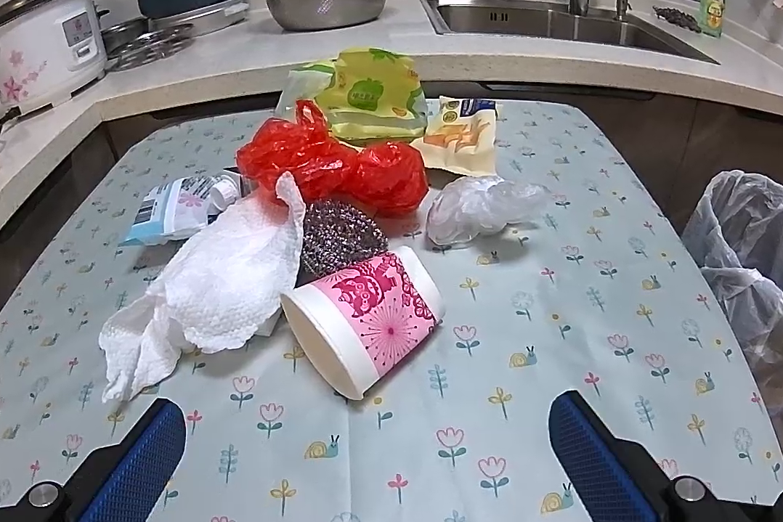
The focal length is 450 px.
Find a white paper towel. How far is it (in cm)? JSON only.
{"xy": [222, 284], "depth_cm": 28.9}
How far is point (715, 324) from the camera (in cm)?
26.4
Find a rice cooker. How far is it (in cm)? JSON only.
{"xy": [41, 49], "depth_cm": 55.7}
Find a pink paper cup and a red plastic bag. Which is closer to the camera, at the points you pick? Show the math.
Pink paper cup: at (355, 321), depth ≈ 25.3 cm
Red plastic bag: at (383, 176), depth ≈ 32.8 cm
Depths: 25.3 < 32.8
Closer to the camera: pink paper cup
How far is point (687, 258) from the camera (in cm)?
32.0
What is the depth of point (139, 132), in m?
0.657
